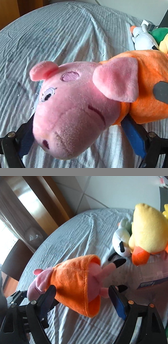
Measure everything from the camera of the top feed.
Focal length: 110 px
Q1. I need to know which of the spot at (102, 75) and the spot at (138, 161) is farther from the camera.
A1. the spot at (138, 161)

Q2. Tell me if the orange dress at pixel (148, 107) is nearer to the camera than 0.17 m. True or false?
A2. true

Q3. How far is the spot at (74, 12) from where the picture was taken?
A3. 0.299 m

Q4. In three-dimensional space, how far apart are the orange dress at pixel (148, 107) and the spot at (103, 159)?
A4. 0.092 m

